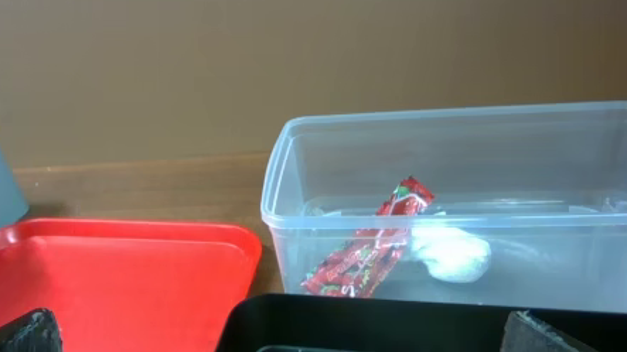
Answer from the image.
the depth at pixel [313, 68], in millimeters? 580 millimeters.
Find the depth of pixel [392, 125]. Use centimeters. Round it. 42 centimeters.
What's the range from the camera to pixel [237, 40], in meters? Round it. 0.56 meters.
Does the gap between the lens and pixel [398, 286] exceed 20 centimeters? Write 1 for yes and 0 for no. 1
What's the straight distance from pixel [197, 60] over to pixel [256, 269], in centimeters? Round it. 31 centimeters.
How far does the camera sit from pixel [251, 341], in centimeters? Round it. 32 centimeters.
